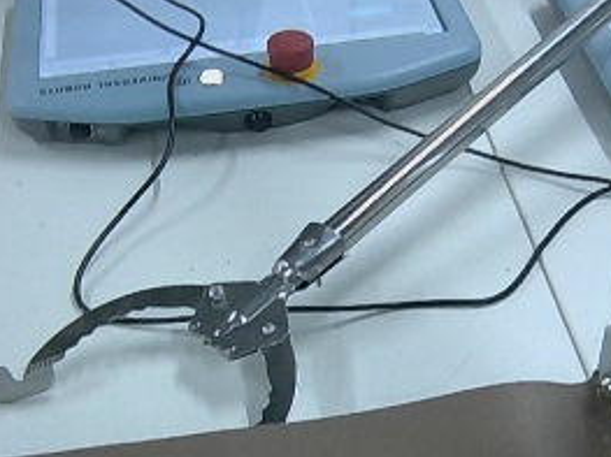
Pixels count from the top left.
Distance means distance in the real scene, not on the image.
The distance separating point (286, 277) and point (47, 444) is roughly 13.7 centimeters.
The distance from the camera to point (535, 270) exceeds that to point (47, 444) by 7.6 centimeters.
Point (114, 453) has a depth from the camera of 34.9 centimeters.
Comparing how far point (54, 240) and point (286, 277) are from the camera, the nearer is point (286, 277).
